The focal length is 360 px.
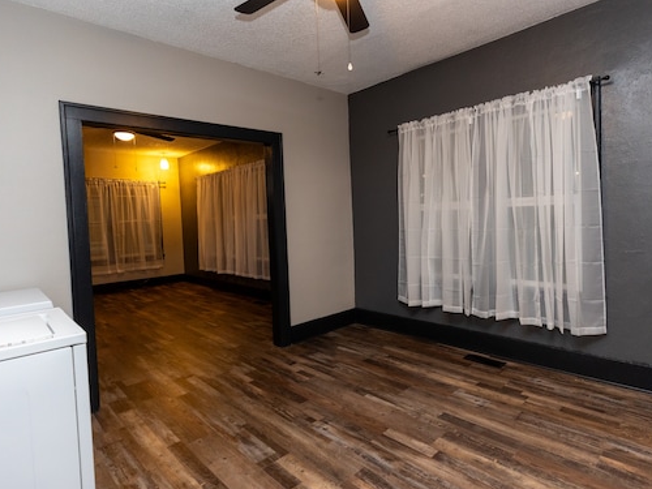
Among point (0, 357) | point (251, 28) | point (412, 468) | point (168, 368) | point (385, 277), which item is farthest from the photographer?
point (385, 277)

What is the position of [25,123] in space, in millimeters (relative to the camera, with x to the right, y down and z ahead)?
(-1843, -754, 2394)

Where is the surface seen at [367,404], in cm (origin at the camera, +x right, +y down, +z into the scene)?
(29, 107, 243)

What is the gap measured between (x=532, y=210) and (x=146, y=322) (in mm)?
4530

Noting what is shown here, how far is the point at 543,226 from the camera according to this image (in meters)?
2.57

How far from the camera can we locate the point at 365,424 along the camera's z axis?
2203 mm

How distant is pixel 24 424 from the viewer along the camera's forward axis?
1.29 m

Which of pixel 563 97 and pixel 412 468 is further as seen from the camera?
pixel 563 97

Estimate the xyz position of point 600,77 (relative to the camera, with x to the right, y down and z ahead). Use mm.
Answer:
(1909, -1158, 2326)

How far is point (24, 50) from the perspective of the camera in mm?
2383

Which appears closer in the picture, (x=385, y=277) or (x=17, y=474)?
(x=17, y=474)

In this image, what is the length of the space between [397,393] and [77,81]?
305 centimetres

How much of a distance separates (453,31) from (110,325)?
4925mm

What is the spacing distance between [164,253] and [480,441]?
23.0 ft

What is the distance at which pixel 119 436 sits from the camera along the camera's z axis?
2268 mm

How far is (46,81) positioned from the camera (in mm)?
2453

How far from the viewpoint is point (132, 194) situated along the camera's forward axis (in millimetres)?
7121

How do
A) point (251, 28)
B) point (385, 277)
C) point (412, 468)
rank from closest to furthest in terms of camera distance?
point (412, 468)
point (251, 28)
point (385, 277)

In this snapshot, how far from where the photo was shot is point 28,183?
241 centimetres

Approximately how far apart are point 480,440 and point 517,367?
1.10m

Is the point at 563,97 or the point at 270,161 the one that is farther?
the point at 270,161

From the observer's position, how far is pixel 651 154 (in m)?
2.17

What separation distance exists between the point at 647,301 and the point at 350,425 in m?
2.11
